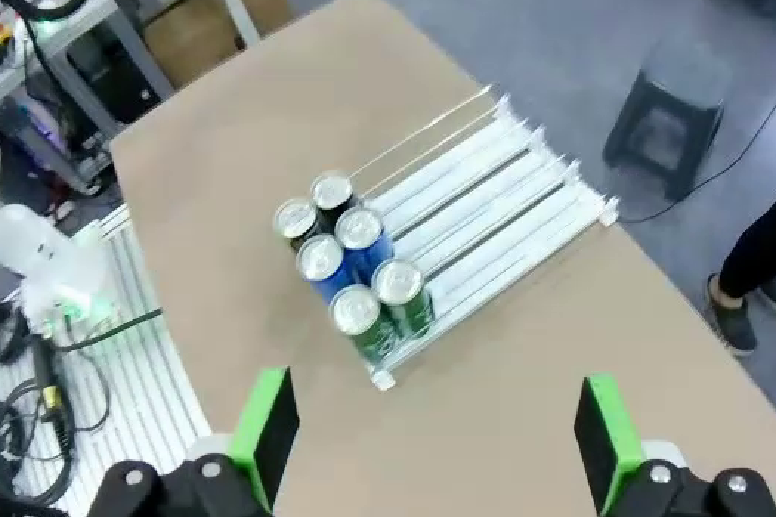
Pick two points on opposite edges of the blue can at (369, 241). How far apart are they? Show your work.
Real size: about 4.8 cm
Edges: (346, 253), (385, 234)
Size in pixels = sqrt((385 - 346)^2 + (253 - 234)^2) = 43 px
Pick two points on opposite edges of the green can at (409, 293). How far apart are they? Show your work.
Real size: about 4.5 cm
Edges: (387, 308), (425, 284)
Size in pixels = sqrt((425 - 387)^2 + (308 - 284)^2) = 45 px
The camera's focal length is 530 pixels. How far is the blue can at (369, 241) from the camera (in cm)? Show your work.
Distance = focal length * real size / size in pixels = 530 * 4.8 / 43 = 59.2 cm
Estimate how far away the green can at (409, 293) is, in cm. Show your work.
Distance = focal length * real size / size in pixels = 530 * 4.5 / 45 = 53.0 cm
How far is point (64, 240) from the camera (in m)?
0.812
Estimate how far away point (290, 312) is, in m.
0.694
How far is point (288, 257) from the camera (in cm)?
73.2
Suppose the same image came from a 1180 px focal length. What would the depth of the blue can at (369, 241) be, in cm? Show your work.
Distance = focal length * real size / size in pixels = 1180 * 4.8 / 43 = 131.7 cm
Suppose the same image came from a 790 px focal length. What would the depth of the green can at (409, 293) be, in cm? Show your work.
Distance = focal length * real size / size in pixels = 790 * 4.5 / 45 = 79.0 cm
